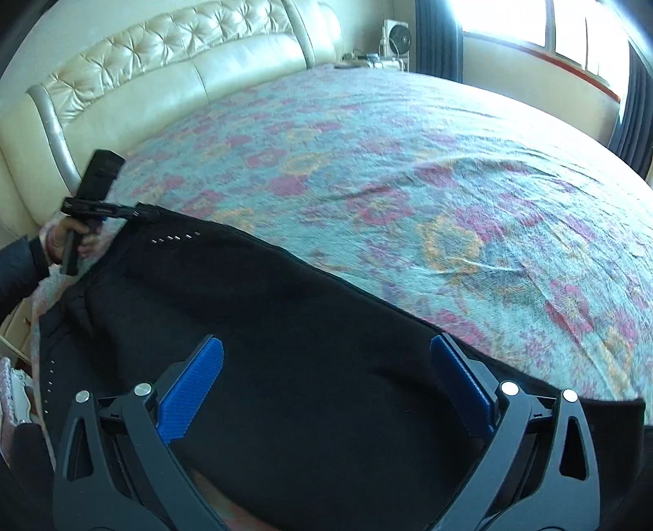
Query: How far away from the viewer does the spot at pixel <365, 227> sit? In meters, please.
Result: Estimated at 0.253 m.
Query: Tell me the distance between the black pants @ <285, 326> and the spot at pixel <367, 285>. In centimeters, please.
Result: About 7.6 cm.
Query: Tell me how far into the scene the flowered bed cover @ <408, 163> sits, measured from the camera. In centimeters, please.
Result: 32.9 cm from the camera.
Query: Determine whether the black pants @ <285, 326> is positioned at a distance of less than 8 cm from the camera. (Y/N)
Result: N
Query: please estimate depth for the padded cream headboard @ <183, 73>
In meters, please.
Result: Its depth is about 0.671 m.
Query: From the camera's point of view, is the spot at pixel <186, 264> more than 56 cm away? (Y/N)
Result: N
